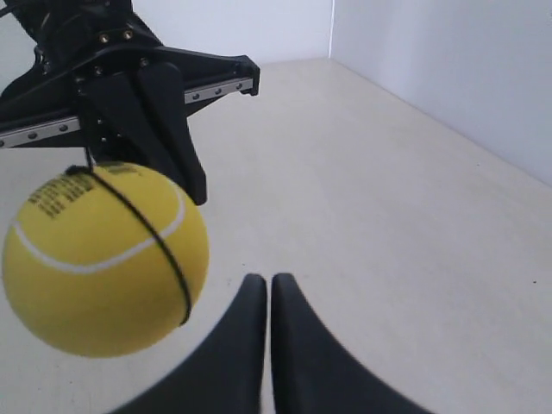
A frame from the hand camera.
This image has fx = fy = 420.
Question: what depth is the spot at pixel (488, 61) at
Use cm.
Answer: 53.0 cm.

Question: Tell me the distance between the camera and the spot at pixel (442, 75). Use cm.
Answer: 61.2 cm.

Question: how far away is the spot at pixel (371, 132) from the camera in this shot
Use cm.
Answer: 61.5 cm.

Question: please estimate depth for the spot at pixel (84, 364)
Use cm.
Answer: 28.3 cm.

